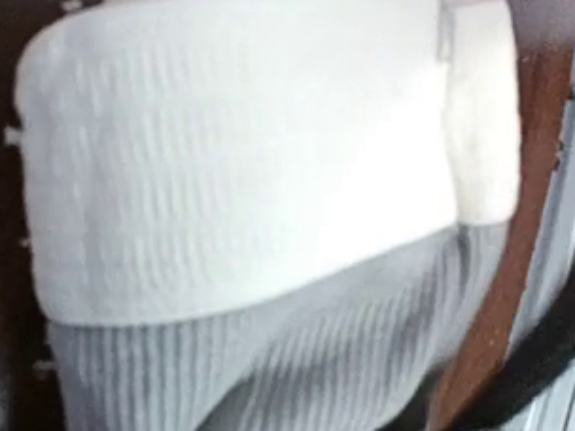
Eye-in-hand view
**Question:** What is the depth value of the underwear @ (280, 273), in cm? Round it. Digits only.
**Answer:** 8

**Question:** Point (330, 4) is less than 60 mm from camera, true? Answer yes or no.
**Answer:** no

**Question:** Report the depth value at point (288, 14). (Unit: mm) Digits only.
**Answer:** 75

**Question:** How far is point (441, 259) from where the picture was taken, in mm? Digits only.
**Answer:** 97

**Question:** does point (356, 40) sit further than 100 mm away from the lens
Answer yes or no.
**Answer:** no

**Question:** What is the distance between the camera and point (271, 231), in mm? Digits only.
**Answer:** 77

